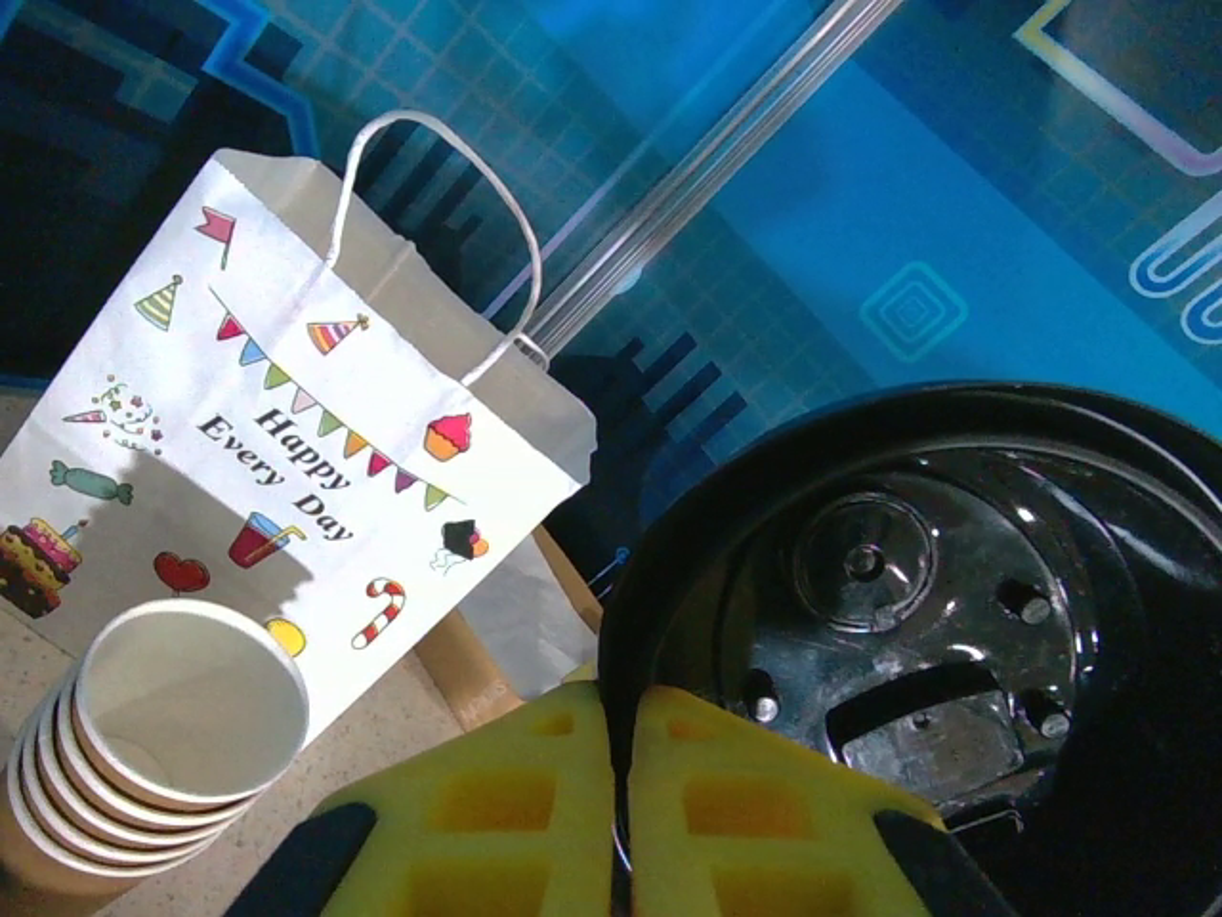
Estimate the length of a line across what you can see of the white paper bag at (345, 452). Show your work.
Actual size ≈ 20.9 cm
Endpoints: (115, 290), (497, 560)
Size in the image = √((497 − 115)² + (560 − 290)²) = 468 px
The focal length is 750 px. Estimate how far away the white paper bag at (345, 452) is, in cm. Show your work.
Depth = focal length × actual size / size in the image = 750 × 20.9 / 468 = 33.5 cm
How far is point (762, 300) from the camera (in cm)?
75.8
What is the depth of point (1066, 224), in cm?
64.2
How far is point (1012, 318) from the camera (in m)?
0.656
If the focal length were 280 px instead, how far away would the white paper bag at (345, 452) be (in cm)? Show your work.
Depth = focal length × actual size / size in the image = 280 × 20.9 / 468 = 12.5 cm
